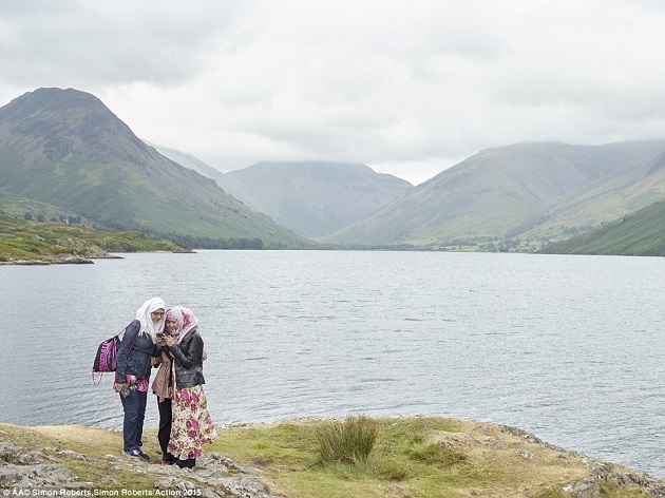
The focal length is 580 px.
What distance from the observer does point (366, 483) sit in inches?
579

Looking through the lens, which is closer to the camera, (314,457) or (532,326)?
(314,457)

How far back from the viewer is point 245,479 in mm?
13602

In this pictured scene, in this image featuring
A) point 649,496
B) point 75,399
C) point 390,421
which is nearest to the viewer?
point 649,496

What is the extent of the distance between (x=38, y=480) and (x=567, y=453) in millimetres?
15789

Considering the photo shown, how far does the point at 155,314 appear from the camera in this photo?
14.4 metres

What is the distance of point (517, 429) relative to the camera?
74.5ft

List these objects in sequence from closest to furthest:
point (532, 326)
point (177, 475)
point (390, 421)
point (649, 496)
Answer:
point (177, 475) → point (649, 496) → point (390, 421) → point (532, 326)

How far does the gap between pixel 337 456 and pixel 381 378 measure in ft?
81.6

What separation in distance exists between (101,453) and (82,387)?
24791mm

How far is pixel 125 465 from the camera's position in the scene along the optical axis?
1262 cm

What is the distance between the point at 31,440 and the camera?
45.3 feet

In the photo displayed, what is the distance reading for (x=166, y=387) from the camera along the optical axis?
14.4m

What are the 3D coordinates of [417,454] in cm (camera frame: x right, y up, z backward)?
(263, -635, -1788)

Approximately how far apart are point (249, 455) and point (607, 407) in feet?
82.4

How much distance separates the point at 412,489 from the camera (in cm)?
1470

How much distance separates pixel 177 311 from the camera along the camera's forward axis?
1396 cm

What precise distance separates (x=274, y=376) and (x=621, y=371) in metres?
26.5

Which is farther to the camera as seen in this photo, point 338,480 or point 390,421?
point 390,421

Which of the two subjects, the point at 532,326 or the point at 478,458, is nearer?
the point at 478,458

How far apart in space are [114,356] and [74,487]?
15.2 ft

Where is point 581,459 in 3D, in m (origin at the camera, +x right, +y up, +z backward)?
(7.70, -6.52, -17.89)

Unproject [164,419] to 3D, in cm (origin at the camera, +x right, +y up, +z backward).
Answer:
(-435, -441, -1493)
